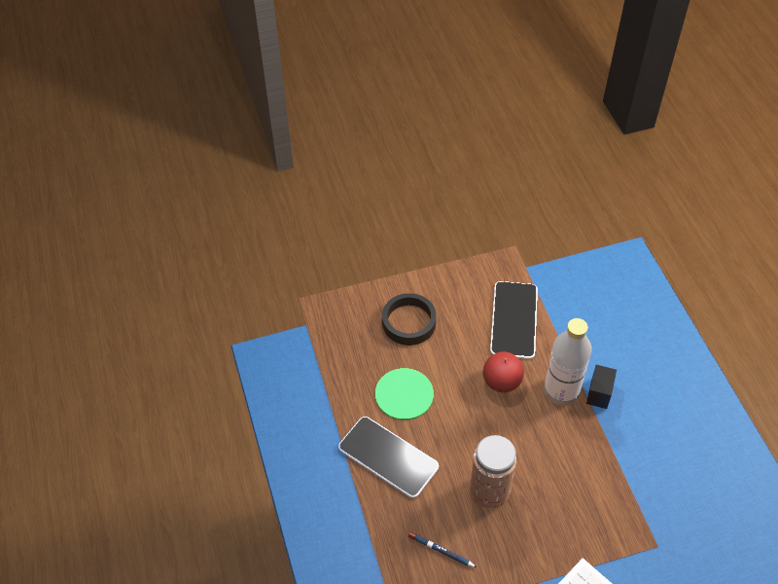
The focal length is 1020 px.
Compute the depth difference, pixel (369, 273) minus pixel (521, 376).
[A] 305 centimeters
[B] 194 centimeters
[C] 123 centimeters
[C] 123 centimeters
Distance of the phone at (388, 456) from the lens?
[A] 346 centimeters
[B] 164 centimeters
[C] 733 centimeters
[B] 164 centimeters
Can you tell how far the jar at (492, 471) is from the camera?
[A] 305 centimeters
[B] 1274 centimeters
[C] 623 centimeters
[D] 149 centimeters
[D] 149 centimeters
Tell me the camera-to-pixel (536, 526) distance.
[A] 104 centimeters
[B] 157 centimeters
[B] 157 centimeters
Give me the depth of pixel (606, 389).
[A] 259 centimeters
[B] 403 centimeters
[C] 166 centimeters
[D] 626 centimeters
[C] 166 centimeters
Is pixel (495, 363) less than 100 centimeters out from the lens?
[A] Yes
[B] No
[B] No
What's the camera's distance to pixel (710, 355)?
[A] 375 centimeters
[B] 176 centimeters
[B] 176 centimeters
